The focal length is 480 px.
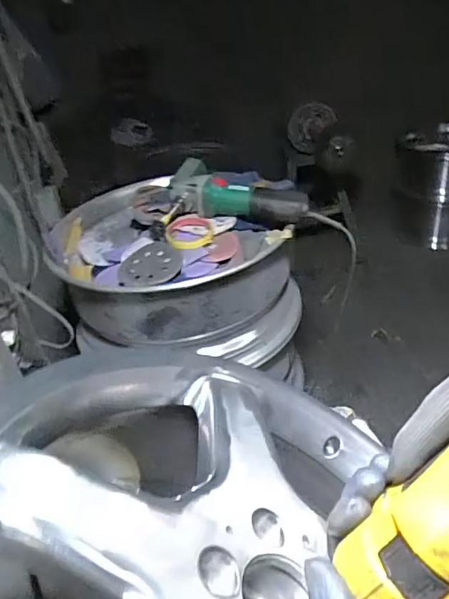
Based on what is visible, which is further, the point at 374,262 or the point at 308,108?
the point at 374,262

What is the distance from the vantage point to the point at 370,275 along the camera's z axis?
7.133 feet

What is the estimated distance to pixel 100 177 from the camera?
1.71 meters

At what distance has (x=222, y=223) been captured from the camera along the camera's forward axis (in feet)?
2.90

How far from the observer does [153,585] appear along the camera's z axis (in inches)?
11.97

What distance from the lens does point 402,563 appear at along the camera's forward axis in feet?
0.76

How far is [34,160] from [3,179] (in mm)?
91

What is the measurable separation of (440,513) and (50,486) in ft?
0.80

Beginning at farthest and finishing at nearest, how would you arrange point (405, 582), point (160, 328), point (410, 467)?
point (160, 328) → point (410, 467) → point (405, 582)

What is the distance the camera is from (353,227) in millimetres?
2011

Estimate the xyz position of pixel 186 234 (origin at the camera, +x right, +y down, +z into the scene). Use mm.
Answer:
(-68, -115, 854)

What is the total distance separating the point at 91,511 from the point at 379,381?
1.40 meters

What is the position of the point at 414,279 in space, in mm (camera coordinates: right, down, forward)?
(871, -90, 2188)

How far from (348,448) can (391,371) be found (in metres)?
1.13

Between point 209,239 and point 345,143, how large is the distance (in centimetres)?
107.3

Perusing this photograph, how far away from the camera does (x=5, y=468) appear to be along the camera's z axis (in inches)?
12.72

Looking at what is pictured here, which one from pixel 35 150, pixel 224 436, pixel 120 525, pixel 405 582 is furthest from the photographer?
pixel 35 150

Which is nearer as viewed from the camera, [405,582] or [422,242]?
[405,582]

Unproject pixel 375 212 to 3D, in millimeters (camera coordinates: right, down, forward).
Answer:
(634, -366, 1998)

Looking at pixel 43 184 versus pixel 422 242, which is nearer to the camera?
pixel 43 184

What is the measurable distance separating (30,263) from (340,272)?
145.6 centimetres

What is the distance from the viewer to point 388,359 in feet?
5.27

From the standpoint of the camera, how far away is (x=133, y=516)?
13.14 inches
